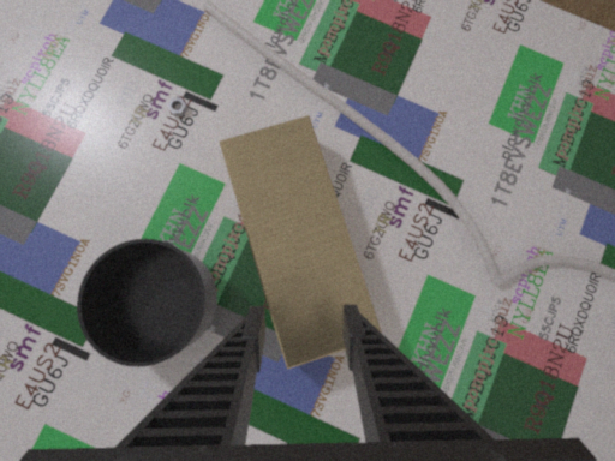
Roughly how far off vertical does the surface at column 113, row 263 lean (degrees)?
about 2 degrees
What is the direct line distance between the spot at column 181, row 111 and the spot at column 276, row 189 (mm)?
about 83 mm
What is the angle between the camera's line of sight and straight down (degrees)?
about 8 degrees
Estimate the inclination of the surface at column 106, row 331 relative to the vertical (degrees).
about 2 degrees
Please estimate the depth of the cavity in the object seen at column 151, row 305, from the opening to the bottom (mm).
about 29 mm
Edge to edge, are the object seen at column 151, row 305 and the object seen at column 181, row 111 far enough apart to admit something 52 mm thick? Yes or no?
yes
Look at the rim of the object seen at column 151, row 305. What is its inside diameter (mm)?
about 58 mm
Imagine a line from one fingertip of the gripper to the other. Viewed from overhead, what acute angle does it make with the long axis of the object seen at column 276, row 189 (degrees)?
about 73 degrees
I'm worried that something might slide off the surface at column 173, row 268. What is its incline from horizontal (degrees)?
about 0 degrees
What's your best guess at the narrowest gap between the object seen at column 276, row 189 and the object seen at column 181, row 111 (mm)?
about 38 mm
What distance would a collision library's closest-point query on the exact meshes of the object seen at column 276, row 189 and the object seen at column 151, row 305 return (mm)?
about 27 mm
